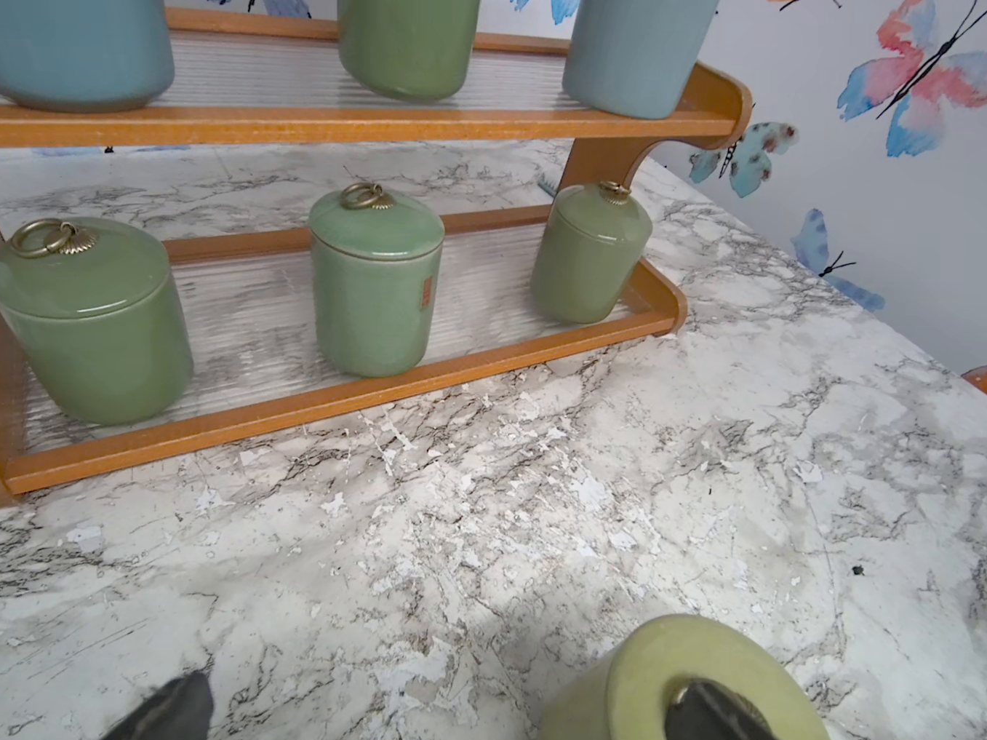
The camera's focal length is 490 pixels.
In the camera image, with column numbers increasing leftward, does the yellow-green canister near [596, 239] have a smaller or larger column number than the gripper?

smaller

If I poke the right side of the green canister near [81, 287], as seen in the image, does it move closer to the blue canister near [644, 17]?

no

Seen from the camera, does reaching the blue canister near [644, 17] from its right put the hand between the green canister near [81, 287] and the blue canister near [644, 17]?

no

Which of the blue canister near [644, 17] or the green canister near [81, 287] sits with a smaller gap to the image's lower border?

the green canister

